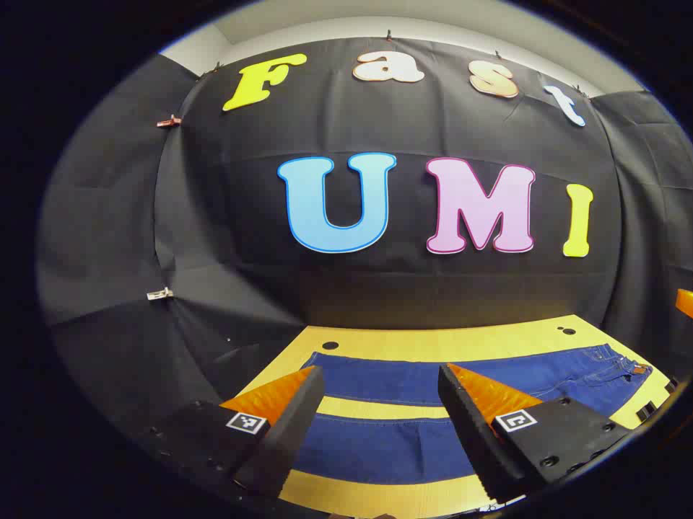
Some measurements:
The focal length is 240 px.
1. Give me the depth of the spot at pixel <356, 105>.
approx. 52.8 cm
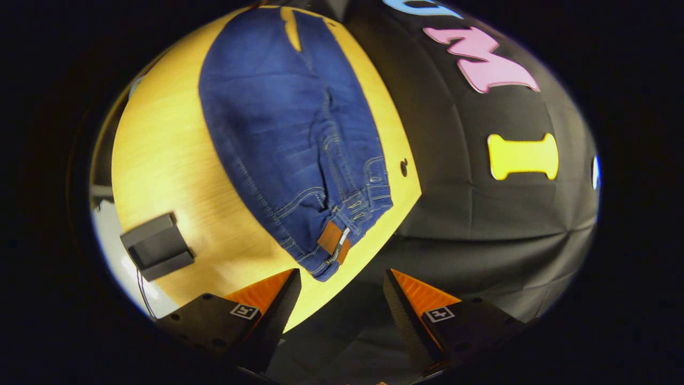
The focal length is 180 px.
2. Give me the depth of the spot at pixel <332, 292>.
approx. 23.4 cm
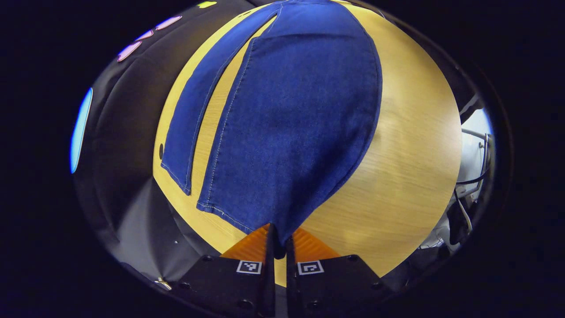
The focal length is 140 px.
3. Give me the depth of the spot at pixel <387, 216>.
approx. 8.9 cm
